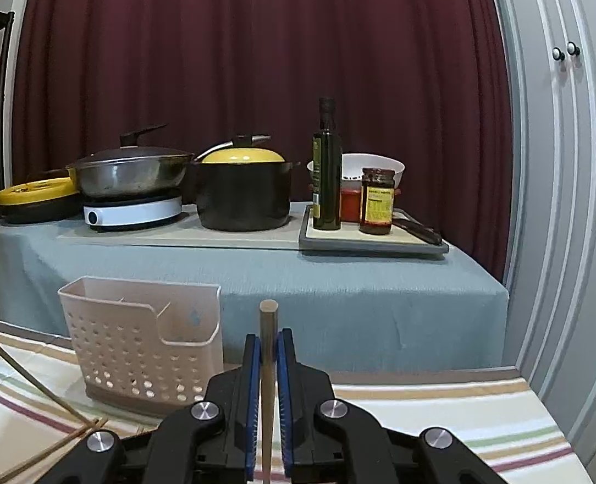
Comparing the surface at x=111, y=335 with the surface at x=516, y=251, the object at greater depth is the surface at x=516, y=251.
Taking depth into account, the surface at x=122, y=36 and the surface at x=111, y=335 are 112.6 centimetres apart.
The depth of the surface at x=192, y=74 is 96.5 centimetres.
